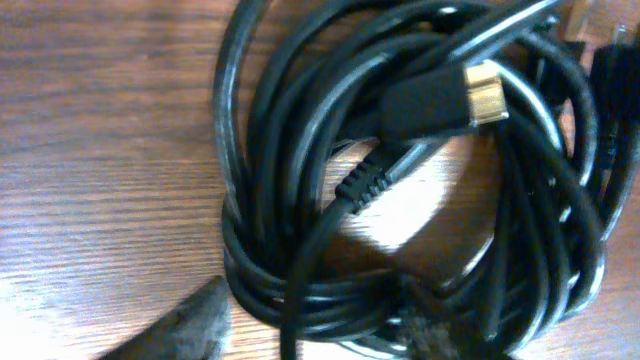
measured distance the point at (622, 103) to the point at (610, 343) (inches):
5.1
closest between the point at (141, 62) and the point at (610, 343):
point at (141, 62)
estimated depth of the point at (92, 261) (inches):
3.5
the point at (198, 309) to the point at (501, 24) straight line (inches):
3.7
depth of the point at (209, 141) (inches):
3.6
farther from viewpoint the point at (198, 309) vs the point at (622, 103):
point at (622, 103)
